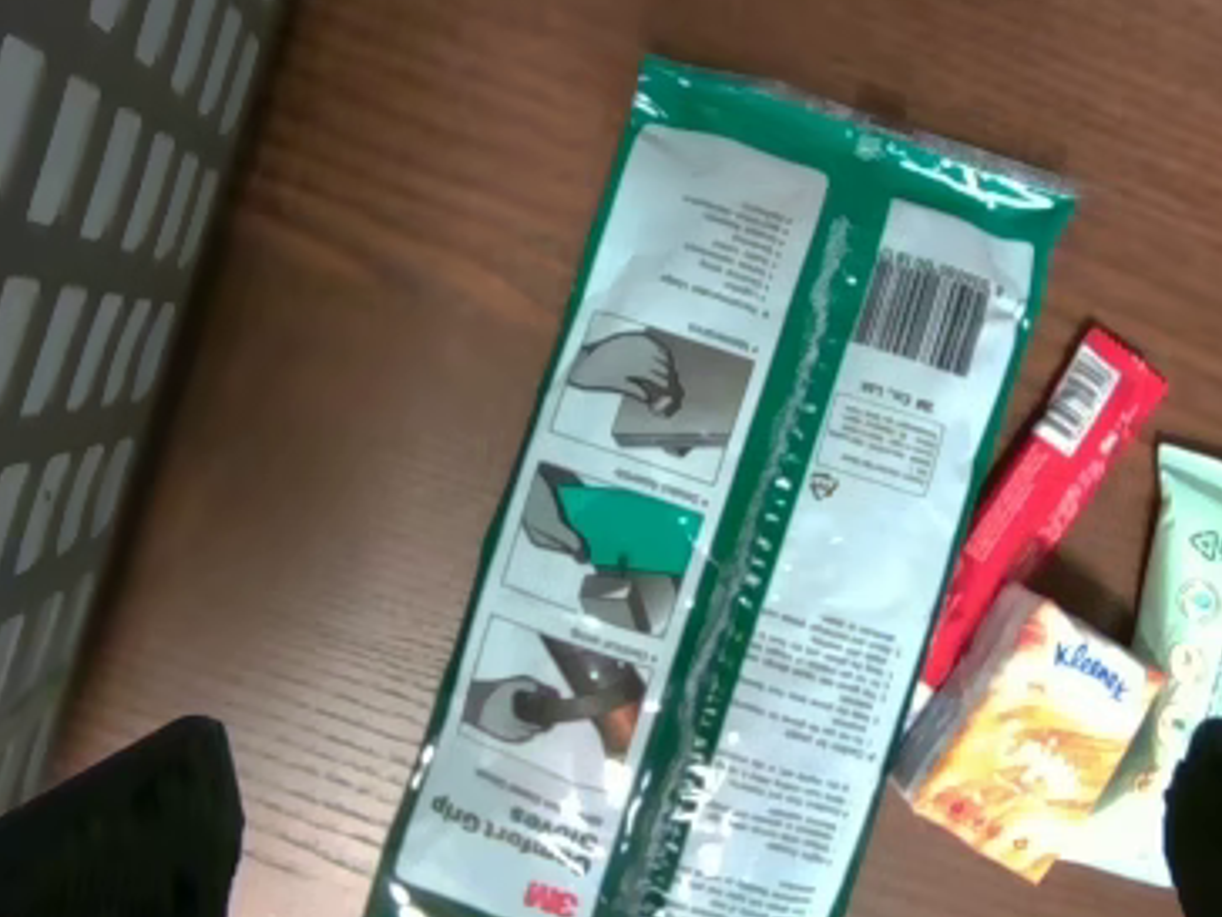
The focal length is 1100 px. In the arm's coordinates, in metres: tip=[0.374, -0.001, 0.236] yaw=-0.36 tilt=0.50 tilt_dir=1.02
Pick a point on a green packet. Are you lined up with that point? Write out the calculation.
Green packet: at (814, 270)
Where the gripper would land: (611, 531)
Error right in the image ≈ 0.059 m
Error up in the image ≈ 0.079 m
Image right, in the arm's axes = (cos(yaw), sin(yaw)) = (cos(-0.36), sin(-0.36)) = (0.936, -0.352)
Image up, in the arm's axes = (-sin(yaw), cos(yaw)) = (0.352, 0.936)
Move = error right × image right + error up × image up = 0.059 × (0.936, -0.352) + 0.079 × (0.352, 0.936) = (0.083, 0.053) m
Goal = tip + move = (0.374, -0.001) + (0.083, 0.053) = (0.457, 0.052) m
Length of the move = √(0.083² + 0.053²) = 0.098 m
Lined up (within 0.02 m)? 0.098 ≥ 0.02, so no
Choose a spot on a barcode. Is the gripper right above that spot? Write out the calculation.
Barcode: at (928, 307)
Where the gripper would land: (611, 531)
Error right in the image ≈ 0.093 m
Error up in the image ≈ 0.068 m
Image right, in the arm's axes = (cos(yaw), sin(yaw)) = (cos(-0.36), sin(-0.36)) = (0.936, -0.352)
Image up, in the arm's axes = (-sin(yaw), cos(yaw)) = (0.352, 0.936)
Move = error right × image right + error up × image up = 0.093 × (0.936, -0.352) + 0.068 × (0.352, 0.936) = (0.111, 0.031) m
Goal = tip + move = (0.374, -0.001) + (0.111, 0.031) = (0.485, 0.030) m
Length of the move = √(0.111² + 0.031²) = 0.115 m
Lined up (within 0.02 m)? 0.115 ≥ 0.02, so no
